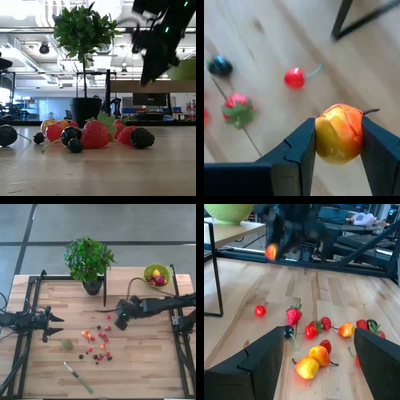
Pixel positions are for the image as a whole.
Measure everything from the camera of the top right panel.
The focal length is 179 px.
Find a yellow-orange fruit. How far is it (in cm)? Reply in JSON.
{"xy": [338, 133], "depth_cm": 9.0}
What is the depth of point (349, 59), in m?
0.239
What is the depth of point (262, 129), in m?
0.211
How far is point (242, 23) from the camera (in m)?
0.233
